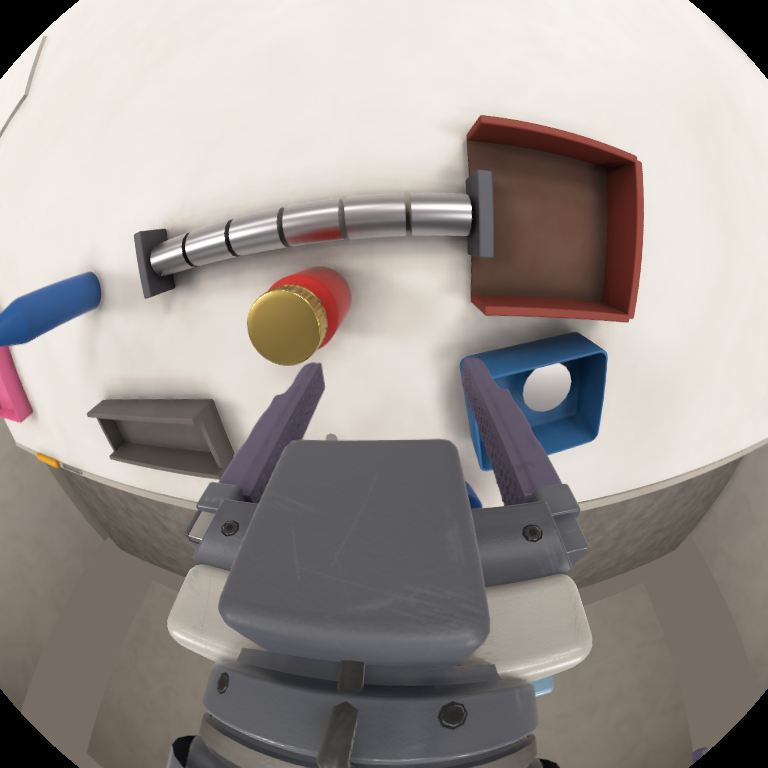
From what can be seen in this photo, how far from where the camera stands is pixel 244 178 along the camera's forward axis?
8.18 inches

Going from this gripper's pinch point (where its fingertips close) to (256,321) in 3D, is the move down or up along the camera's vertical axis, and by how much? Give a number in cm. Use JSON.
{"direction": "up", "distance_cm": 3.3}

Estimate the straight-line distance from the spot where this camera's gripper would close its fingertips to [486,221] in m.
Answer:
0.135

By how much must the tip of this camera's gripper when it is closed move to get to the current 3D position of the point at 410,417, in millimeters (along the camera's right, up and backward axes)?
(24, -43, -152)

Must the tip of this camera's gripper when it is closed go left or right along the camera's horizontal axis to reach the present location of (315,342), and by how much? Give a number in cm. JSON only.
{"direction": "left", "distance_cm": 4.7}

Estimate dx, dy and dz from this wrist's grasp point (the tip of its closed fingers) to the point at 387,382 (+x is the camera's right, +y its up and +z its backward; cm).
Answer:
(-0.1, -0.5, -13.3)

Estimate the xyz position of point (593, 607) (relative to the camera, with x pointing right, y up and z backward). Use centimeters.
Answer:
(323.2, -344.8, -279.4)

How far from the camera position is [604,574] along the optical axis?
7.543ft

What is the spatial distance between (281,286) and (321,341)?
45 millimetres

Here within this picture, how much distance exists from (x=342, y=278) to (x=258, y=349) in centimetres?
10.4

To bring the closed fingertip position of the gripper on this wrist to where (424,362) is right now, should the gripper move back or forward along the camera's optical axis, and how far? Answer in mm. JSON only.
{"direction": "forward", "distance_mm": 121}

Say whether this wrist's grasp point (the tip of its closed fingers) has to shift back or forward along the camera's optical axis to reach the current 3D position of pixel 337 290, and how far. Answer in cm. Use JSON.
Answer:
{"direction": "forward", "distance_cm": 4.4}

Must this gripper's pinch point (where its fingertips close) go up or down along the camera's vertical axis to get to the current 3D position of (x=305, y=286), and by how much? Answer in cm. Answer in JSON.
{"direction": "up", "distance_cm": 5.9}

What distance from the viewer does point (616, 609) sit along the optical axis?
260.1cm

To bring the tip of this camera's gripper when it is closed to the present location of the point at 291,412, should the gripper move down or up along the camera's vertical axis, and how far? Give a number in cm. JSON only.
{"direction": "down", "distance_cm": 1.8}

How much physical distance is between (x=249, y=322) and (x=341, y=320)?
74 mm

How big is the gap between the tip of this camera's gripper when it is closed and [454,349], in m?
0.133

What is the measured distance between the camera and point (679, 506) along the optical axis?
5.702ft

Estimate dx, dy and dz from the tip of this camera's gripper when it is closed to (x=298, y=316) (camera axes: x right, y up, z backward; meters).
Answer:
(-0.057, 0.035, -0.002)

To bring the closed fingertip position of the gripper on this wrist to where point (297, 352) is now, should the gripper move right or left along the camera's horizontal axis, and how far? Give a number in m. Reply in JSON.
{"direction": "left", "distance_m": 0.060}
